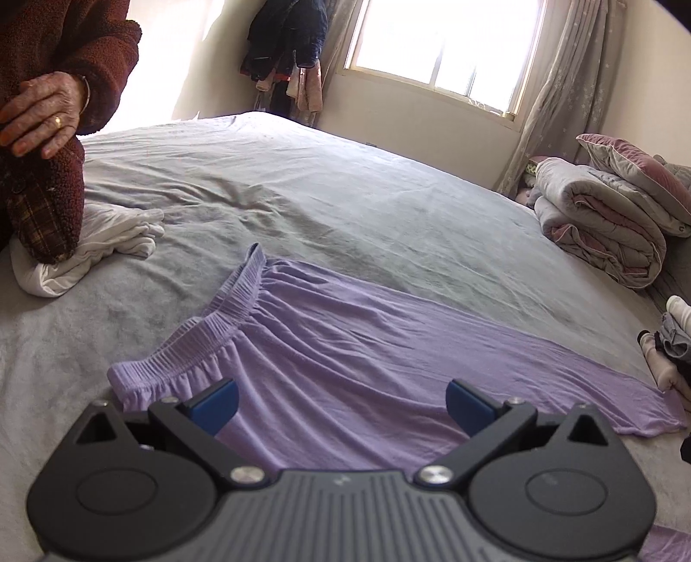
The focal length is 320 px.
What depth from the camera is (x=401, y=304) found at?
341mm

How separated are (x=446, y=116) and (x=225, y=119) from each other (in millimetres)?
1676

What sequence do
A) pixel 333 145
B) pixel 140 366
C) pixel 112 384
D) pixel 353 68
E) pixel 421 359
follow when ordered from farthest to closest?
pixel 353 68, pixel 333 145, pixel 421 359, pixel 140 366, pixel 112 384

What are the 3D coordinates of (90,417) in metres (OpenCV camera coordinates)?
(-0.069, 0.031, 0.066)

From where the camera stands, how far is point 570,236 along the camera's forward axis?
0.84 m

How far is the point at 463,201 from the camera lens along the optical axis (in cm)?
90.0

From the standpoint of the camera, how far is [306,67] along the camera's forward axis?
183.7 cm

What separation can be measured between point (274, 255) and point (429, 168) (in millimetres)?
1158

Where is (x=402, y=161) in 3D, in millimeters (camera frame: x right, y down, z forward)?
(251, -583, 1215)

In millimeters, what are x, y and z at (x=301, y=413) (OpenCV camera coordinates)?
(-25, 69, 196)

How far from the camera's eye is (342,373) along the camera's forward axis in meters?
0.23

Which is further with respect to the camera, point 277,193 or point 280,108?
point 280,108

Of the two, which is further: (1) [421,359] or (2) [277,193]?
(2) [277,193]

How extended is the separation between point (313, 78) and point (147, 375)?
2.54 meters

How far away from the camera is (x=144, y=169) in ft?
1.69

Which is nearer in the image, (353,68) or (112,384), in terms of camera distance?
(112,384)

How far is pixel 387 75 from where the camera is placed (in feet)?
6.67

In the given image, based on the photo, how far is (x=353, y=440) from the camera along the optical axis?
0.619 feet

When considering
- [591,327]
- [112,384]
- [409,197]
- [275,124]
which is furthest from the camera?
[275,124]

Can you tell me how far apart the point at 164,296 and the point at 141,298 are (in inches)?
0.84

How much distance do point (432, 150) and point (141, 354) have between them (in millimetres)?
2498

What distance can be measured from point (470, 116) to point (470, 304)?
7.534ft

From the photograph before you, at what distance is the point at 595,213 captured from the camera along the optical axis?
0.77 metres
